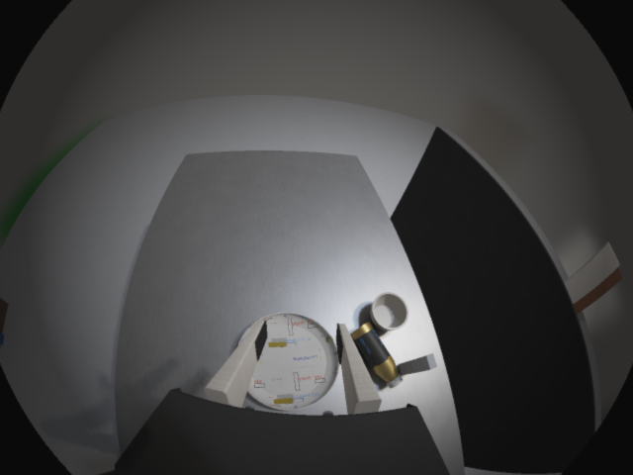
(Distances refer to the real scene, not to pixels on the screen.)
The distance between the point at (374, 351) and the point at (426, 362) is 0.096 meters.
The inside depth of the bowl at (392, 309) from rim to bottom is 0.035 meters.
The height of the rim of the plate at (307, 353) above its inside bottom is 0.018 meters.
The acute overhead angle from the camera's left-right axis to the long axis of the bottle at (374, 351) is 61 deg.
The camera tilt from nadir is 40 deg.
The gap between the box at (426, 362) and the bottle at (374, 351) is 0.014 meters.
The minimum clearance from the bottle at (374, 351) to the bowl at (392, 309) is 0.009 meters.
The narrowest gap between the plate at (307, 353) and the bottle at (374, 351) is 0.036 meters.
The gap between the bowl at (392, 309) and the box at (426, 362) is 0.068 meters.
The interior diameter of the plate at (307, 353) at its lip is 0.176 meters.
